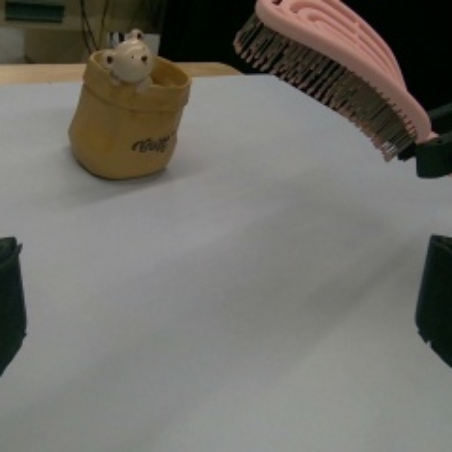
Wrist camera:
<question>To get to the small tan pot seen at (130, 117), must the pink vented hairbrush move right or left in the picture?</question>
<answer>left</answer>
<question>Is the small tan pot seen at (130, 117) narrow enough for gripper fingers that max out at 18 centimeters?</question>
<answer>Yes.</answer>
